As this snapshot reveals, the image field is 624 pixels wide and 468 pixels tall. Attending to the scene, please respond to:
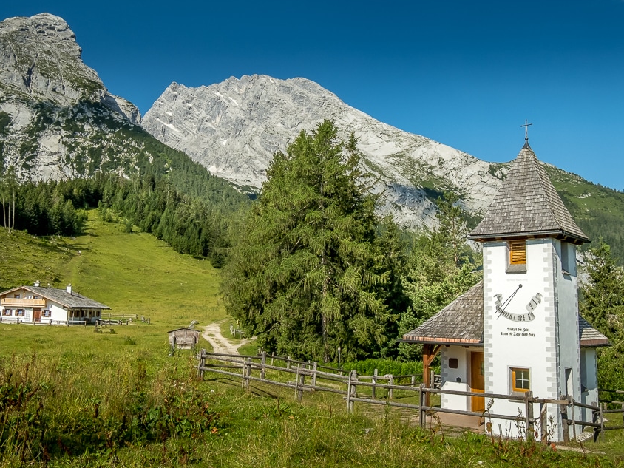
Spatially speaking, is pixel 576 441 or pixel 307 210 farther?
pixel 307 210

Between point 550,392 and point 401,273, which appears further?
point 401,273

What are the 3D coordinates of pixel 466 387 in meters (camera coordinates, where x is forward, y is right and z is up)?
(21.05, 6.18, -6.11)

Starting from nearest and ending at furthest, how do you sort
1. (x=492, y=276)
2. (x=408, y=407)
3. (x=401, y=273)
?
(x=408, y=407) < (x=492, y=276) < (x=401, y=273)

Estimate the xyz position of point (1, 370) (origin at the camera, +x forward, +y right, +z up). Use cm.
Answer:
(1108, -659, -290)

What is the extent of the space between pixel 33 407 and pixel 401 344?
26.9 meters

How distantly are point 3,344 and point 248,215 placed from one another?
707 inches

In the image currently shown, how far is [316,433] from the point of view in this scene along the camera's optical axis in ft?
34.5

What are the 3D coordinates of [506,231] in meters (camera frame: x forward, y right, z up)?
(19.20, 7.10, 0.11)

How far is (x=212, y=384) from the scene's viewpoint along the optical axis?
19950 mm

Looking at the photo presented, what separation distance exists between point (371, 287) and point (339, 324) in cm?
346

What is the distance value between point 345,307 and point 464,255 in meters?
48.9

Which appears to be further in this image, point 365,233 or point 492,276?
point 365,233

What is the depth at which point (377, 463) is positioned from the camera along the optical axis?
9477 mm

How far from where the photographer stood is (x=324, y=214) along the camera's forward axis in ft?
105

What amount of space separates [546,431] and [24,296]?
5978cm

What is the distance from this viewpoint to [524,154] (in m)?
20.9

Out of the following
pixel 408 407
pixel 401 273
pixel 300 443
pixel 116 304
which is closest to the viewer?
pixel 300 443

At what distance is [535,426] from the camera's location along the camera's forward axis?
673 inches

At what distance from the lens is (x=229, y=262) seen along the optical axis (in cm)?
5067

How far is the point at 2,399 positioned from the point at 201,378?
1155cm

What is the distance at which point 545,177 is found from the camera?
20.7 meters

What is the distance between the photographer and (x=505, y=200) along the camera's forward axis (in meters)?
20.3
